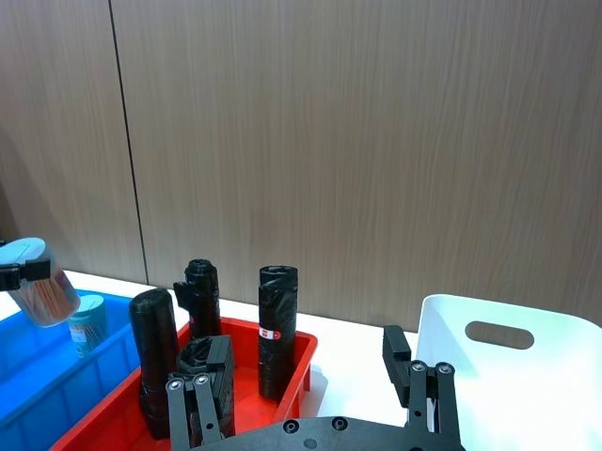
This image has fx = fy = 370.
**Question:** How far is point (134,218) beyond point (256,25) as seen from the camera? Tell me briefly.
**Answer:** Just about 172 mm.

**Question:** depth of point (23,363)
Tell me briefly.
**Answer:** 506 mm from the camera.

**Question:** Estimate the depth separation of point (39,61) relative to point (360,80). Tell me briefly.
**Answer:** I'd say 148 mm.

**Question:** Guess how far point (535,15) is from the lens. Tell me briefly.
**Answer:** Roughly 429 mm.

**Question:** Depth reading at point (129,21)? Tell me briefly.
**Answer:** Maybe 590 mm.

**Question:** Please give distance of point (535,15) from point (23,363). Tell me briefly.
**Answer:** Roughly 792 mm.

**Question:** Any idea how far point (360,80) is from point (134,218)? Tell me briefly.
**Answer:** I'd say 482 mm.

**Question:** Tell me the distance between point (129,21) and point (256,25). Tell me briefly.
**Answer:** 222 mm or so.

